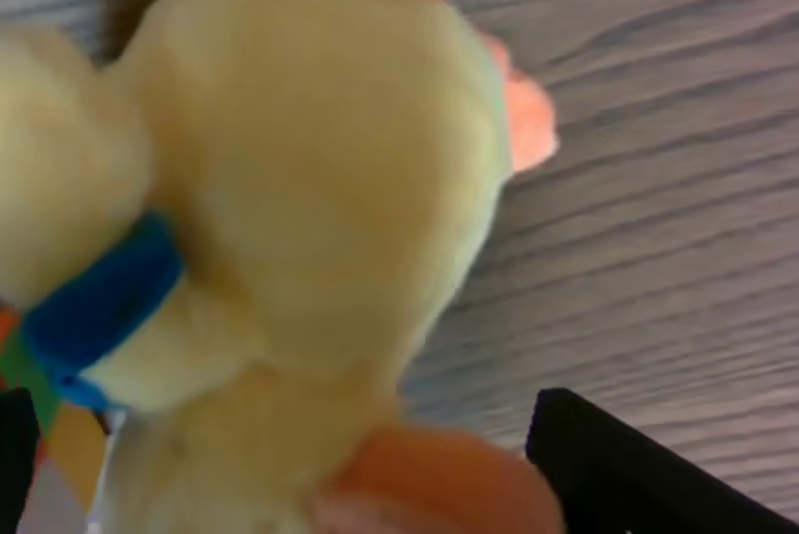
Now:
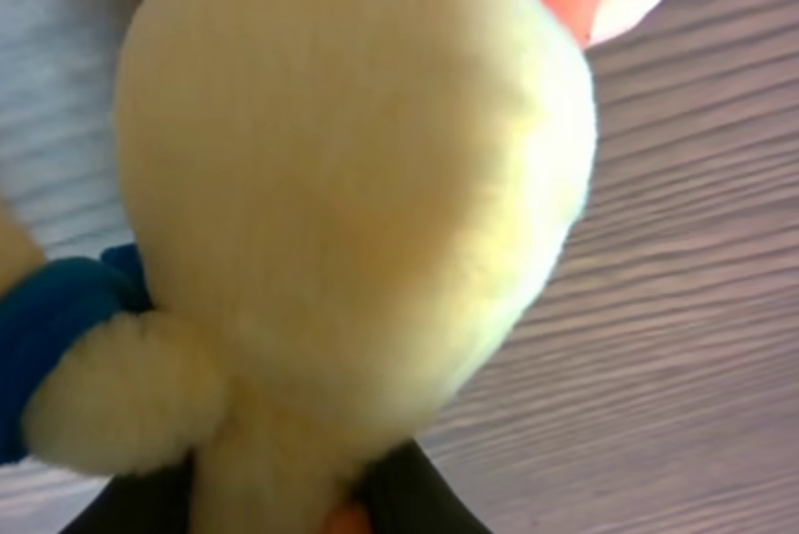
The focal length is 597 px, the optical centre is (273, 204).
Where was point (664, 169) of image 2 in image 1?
out of view
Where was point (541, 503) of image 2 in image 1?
out of view
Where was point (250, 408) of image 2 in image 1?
moved
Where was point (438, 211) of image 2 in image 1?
moved
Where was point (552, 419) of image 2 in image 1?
out of view
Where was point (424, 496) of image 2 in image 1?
on the gripper
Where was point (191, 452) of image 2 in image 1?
on the gripper
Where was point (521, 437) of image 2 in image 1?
out of view
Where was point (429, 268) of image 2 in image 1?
moved
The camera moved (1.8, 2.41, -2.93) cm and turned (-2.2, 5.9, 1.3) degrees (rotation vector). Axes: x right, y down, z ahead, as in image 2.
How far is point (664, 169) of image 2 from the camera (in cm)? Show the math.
Match in image 1: out of view, so can't triangulate
Depth: about 21.0 cm
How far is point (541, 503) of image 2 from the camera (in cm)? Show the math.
Match in image 1: out of view, so can't triangulate
Depth: about 27.7 cm
